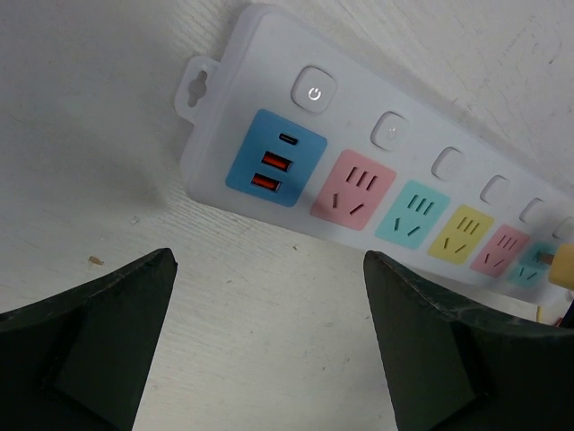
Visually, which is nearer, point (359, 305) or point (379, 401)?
point (359, 305)

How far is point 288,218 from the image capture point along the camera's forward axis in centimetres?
16.0

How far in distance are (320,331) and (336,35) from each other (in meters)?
0.189

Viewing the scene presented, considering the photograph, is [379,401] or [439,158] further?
[379,401]

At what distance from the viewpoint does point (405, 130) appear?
6.18 inches

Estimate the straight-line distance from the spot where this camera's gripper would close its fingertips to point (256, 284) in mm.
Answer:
68

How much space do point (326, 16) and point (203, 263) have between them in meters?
0.136

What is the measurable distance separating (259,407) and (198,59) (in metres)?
0.250

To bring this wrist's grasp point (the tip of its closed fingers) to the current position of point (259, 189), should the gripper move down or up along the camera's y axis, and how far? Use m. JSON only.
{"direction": "up", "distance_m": 0.029}

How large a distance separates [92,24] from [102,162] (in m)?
0.054

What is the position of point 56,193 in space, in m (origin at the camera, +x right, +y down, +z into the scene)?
(-0.099, -0.011, 0.154)

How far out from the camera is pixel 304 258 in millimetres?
215

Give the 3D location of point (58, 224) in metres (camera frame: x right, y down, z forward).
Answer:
(-0.102, 0.003, 0.161)

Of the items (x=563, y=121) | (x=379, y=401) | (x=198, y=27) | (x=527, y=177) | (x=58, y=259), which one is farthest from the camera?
(x=379, y=401)

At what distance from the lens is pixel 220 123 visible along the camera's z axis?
132 mm

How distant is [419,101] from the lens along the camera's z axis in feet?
0.504

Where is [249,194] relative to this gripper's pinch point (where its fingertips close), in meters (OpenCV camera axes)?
(-0.008, -0.027, 0.000)

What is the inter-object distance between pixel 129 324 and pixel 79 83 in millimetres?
96

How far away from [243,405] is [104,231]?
6.97 inches

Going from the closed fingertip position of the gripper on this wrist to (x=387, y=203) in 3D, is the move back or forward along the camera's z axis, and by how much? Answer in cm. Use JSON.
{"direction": "forward", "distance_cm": 2.5}

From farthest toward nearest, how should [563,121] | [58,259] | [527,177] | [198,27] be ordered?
[563,121], [527,177], [58,259], [198,27]

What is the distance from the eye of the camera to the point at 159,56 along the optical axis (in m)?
0.141

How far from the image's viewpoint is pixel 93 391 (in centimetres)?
8.8

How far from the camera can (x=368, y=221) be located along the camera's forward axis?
0.576ft

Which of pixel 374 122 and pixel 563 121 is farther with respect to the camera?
pixel 563 121

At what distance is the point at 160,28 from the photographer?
0.136 meters

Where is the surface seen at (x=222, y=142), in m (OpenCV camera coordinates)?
(-0.022, -0.029, 0.135)
